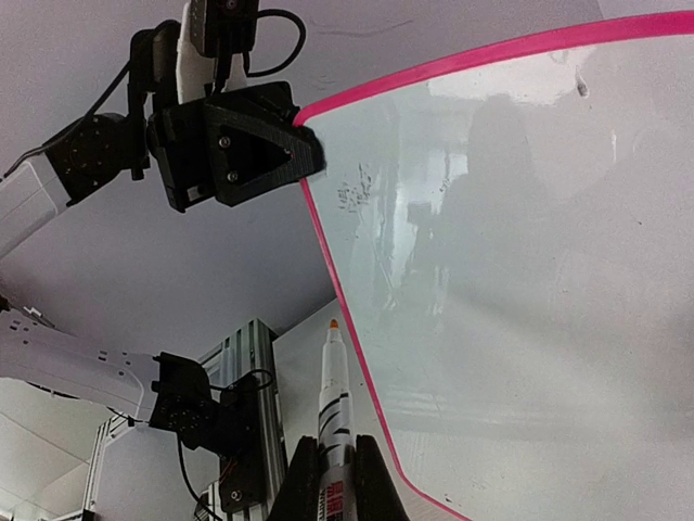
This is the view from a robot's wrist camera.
If I'm looking through this camera, how far away is the marker located at (332, 396), in cm? Answer in a sentence.
Answer: The camera is 10.7 cm from the marker located at (332, 396).
What's the distance from my viewpoint to the point at (596, 259), in cm? Tell me briefly.
Answer: Close to 9.2 cm.
Distance between the marker located at (332, 396) and the point at (115, 497) please
Answer in cm. Answer in a sentence.
Answer: I'd say 71.7 cm.
